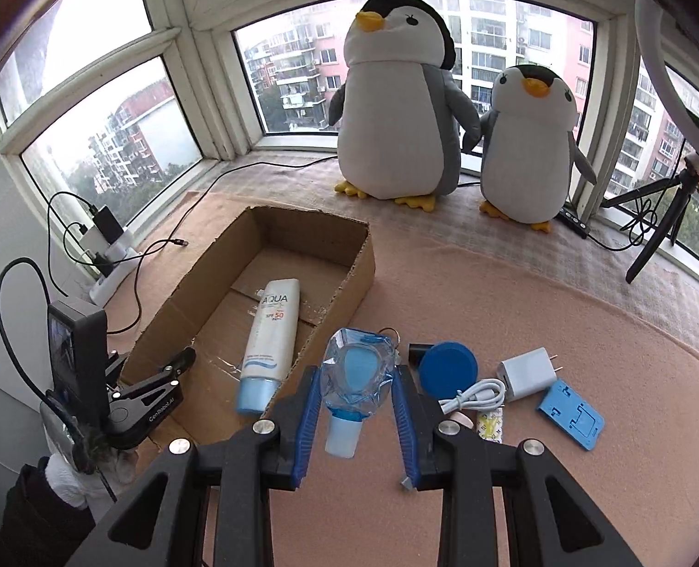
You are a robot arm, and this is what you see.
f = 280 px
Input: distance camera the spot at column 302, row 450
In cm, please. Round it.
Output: Its depth is about 7 cm.
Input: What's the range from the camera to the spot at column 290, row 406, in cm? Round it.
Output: Somewhere near 9 cm.
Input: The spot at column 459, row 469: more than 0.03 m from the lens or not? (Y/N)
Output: Y
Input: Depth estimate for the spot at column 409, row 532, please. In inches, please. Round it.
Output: That's 6 in.
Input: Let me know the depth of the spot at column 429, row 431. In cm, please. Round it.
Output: 8 cm, roughly.
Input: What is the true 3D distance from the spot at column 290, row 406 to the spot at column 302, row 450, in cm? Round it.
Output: Around 2 cm.
